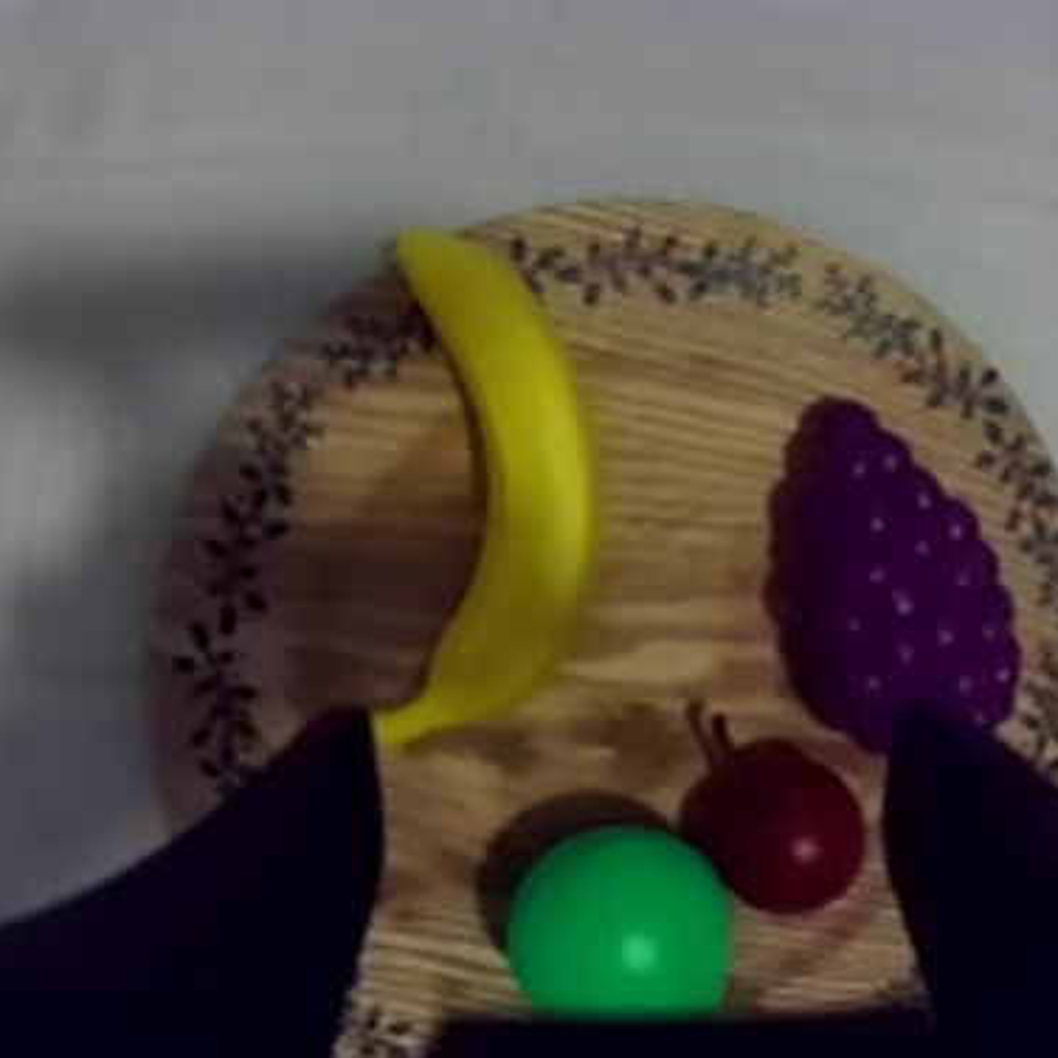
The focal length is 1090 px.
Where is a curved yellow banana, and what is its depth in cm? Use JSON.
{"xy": [507, 637], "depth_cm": 32.4}
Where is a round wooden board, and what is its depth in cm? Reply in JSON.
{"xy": [730, 324], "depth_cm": 35.3}
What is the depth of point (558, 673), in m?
0.360
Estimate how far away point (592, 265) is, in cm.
34.4
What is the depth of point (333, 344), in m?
0.334
